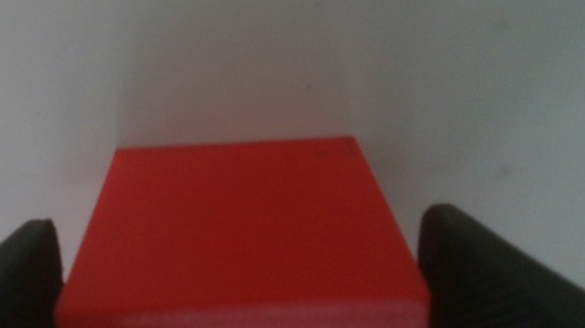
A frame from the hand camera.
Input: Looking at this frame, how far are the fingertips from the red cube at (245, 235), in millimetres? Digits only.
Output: 12
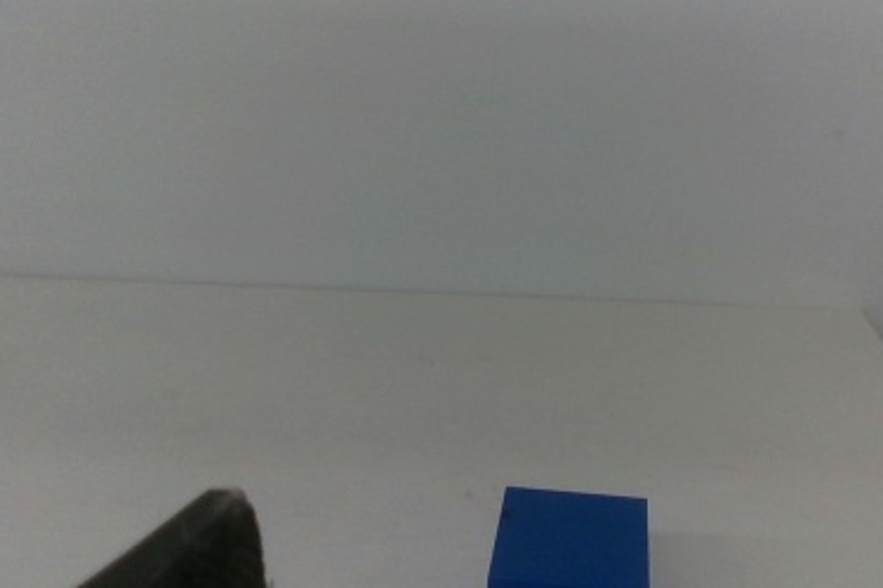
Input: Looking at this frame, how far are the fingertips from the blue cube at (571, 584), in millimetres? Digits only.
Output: 212
